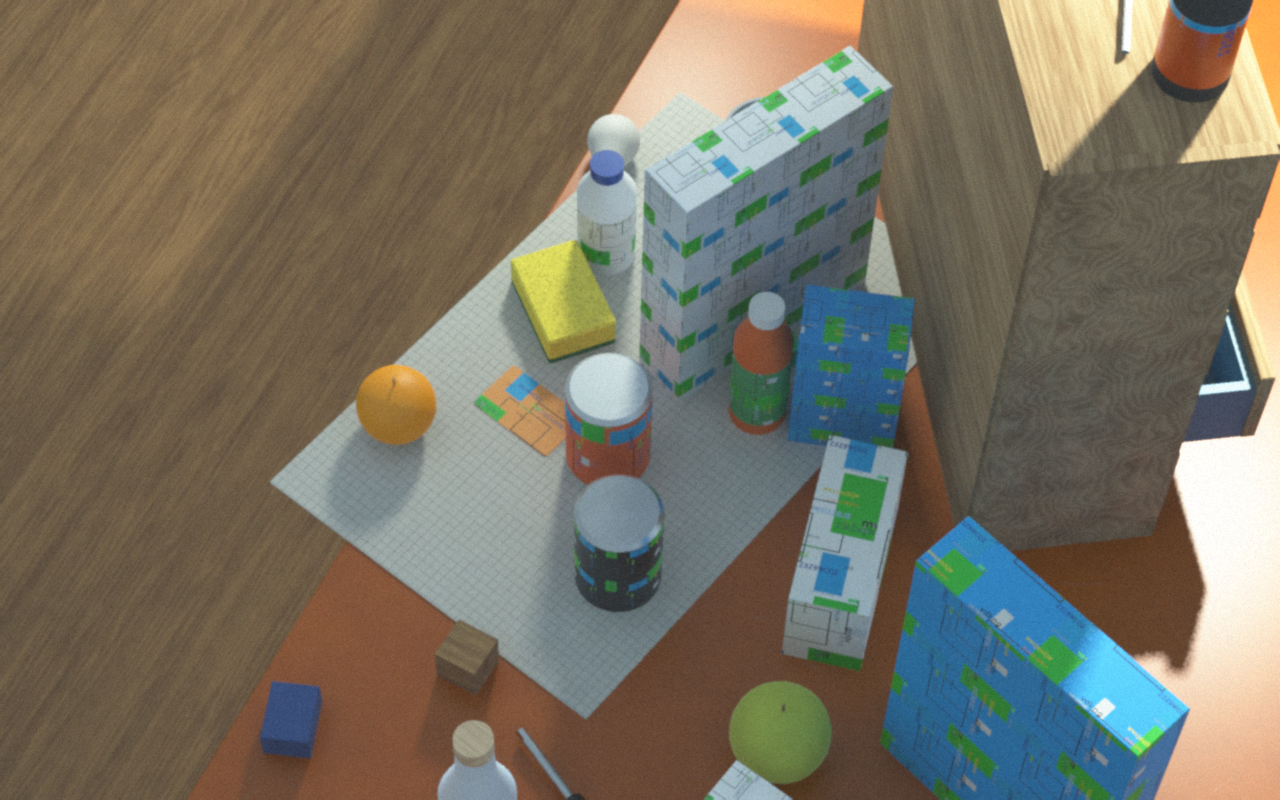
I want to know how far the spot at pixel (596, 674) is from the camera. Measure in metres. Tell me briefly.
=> 2.34 m, roughly.
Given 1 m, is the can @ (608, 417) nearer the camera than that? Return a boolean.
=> False
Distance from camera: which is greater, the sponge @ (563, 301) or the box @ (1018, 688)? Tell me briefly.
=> It would be the sponge.
